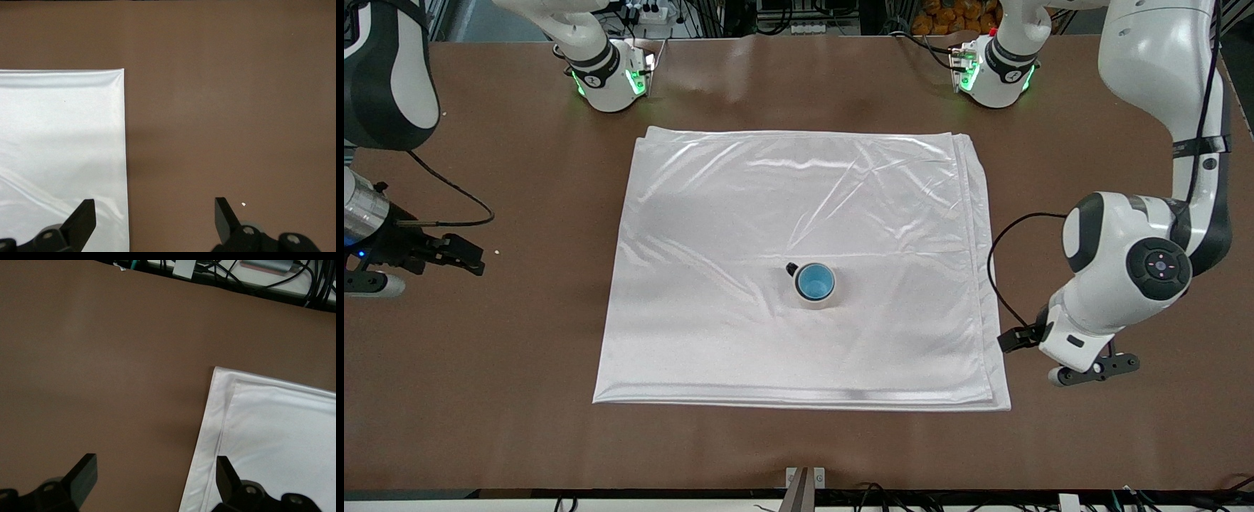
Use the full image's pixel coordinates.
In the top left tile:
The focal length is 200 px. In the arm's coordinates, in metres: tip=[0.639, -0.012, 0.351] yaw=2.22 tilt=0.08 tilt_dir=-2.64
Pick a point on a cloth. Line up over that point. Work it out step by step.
Cloth: at (58, 131)
Spot straight below the gripper: (162, 144)
Error right in the picture ≈ -0.261 m
Error up in the picture ≈ 0.040 m
Picture right, in the arm's axes = (cos(yaw), sin(yaw)) = (cos(2.22), sin(2.22)) = (-0.605, 0.797)
Picture up, in the arm's axes = (-sin(yaw), cos(yaw)) = (-0.797, -0.605)
Move = error right × picture right + error up × picture up = -0.261 × (-0.605, 0.797) + 0.040 × (-0.797, -0.605) = (0.126, -0.232) m
Goal = tip + move = (0.639, -0.012) + (0.126, -0.232) = (0.765, -0.244) m
Length of the move = √(0.126² + (-0.232)²) = 0.264 m
Already lined up (within 0.02 m)? 0.264 ≥ 0.02, so no
